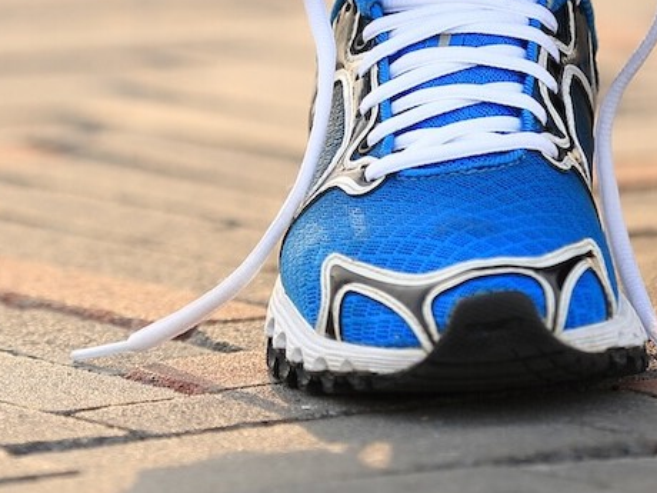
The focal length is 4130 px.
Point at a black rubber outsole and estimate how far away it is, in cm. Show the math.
Position in the image: (477, 356)
Edges: (274, 373), (643, 346)
Size in the image = √((643 - 274)² + (373 - 346)²) = 370 px
Real size ≈ 9.9 cm
Distance from the camera = focal length × real size / size in the image = 4130 × 9.9 / 370 = 110.5 cm
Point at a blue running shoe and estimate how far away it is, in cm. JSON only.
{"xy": [456, 166], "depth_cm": 114.8}
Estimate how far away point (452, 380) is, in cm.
111.1
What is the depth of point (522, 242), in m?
1.130
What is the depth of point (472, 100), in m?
1.155
